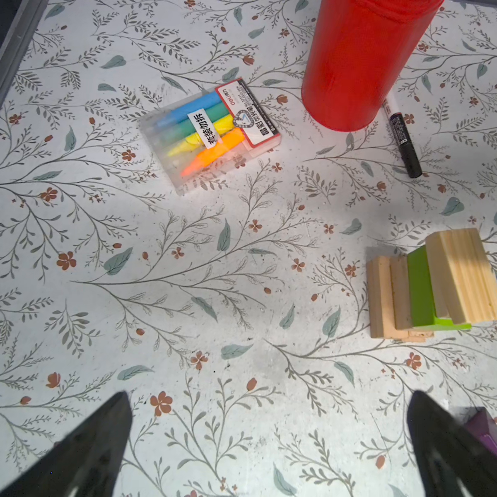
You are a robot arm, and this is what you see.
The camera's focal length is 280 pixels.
lateral move to align with the purple block at <482, 425>	Right by 19.7 centimeters
the red pencil cup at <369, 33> lateral side vs the fingertips	Right
fingertip distance (the green block at <421, 294>)	18.1 centimeters
the black marker offset left or right of the fingertips	Right by 16.9 centimeters
